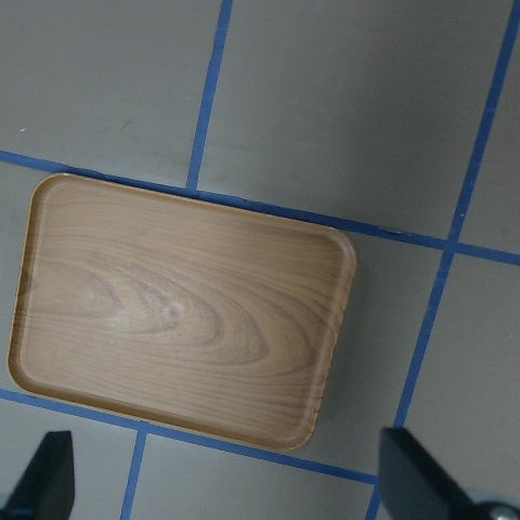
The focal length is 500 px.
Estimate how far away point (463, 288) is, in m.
0.460
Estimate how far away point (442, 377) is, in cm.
47.3
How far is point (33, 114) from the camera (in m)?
0.470
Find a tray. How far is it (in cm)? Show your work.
Position in the image: (182, 313)
Edge pixels: (21, 279), (334, 346)
Size in pixels = √((334 − 21)² + (346 − 279)²) = 320 px
Real size ≈ 30.7 cm
Depth = focal length × real size / size in pixels = 500 × 30.7 / 320 = 48.0 cm
